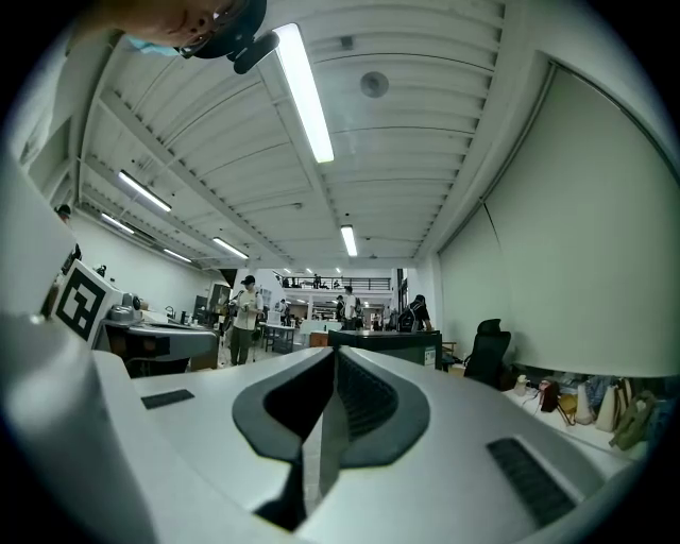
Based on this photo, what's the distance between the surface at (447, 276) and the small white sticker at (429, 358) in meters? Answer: 2.78 m
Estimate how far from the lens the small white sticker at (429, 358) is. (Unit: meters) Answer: 0.54 m
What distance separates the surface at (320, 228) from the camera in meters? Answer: 3.19 m
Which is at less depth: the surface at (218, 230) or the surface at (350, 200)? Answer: the surface at (350, 200)
